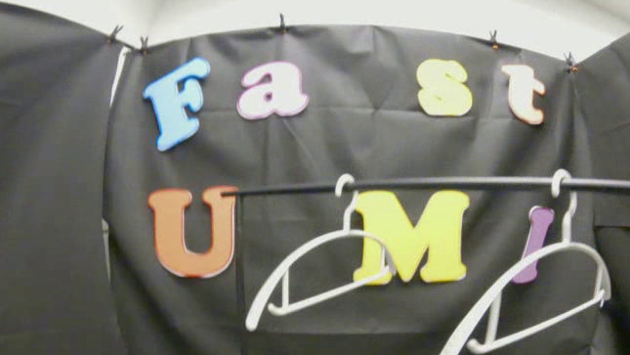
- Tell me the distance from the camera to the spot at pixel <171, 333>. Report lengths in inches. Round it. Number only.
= 30
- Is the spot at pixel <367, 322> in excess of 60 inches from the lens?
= no
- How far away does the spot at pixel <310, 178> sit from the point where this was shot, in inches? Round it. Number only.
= 32
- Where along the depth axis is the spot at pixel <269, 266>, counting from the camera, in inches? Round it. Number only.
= 32
